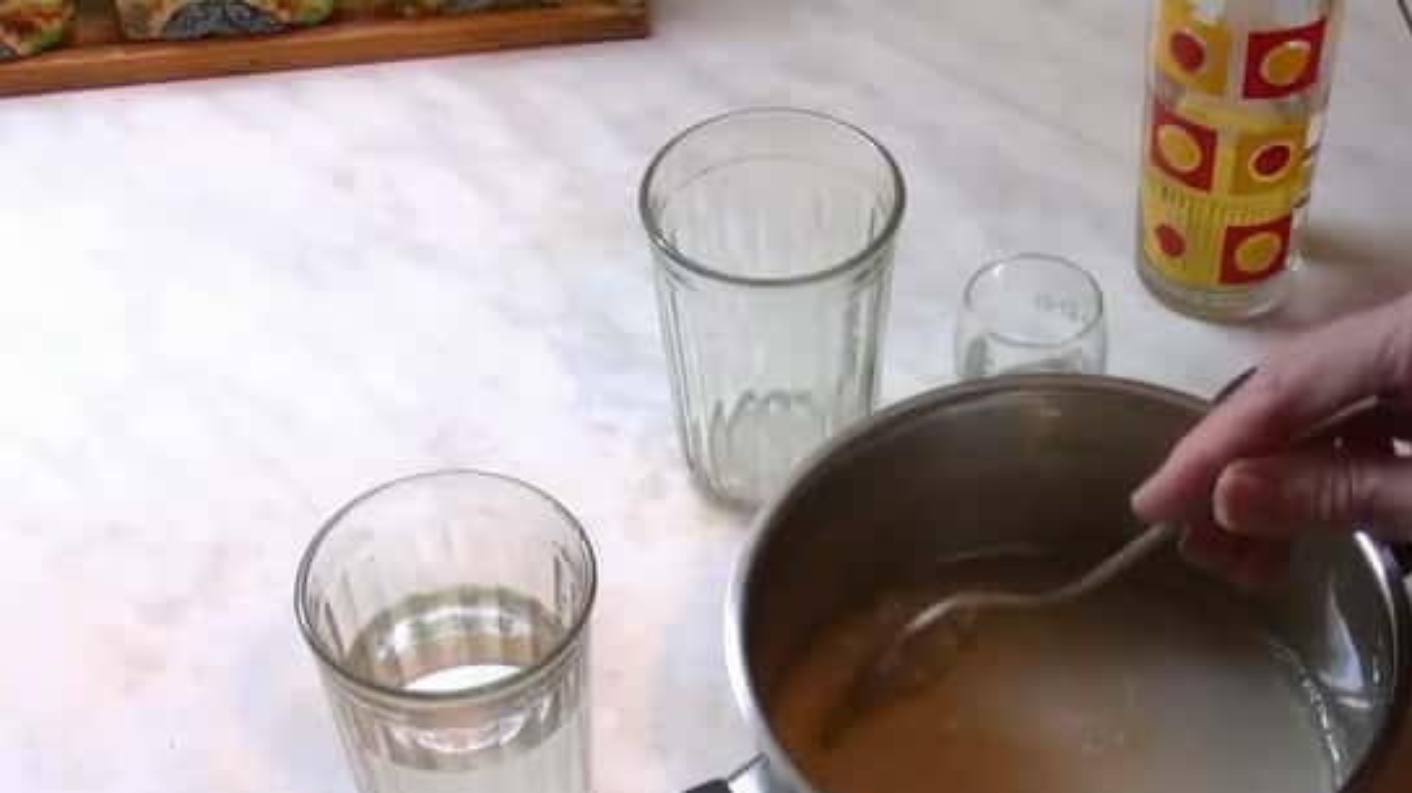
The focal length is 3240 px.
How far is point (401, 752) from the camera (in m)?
0.81
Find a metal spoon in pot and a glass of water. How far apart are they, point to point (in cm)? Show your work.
Metal spoon in pot: pixel (963, 609), depth ≈ 90.6 cm
Glass of water: pixel (458, 679), depth ≈ 86.3 cm
Difference in the image plane ≈ 13.6 cm
Depth difference = 90.6 - 86.3 = 4.3 cm
Straight-line distance = √(difference in the image plane² + depth difference²) = √(13.6² + 4.3²) = 14.3 cm
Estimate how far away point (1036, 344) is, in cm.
94.0
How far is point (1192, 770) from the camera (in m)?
0.87
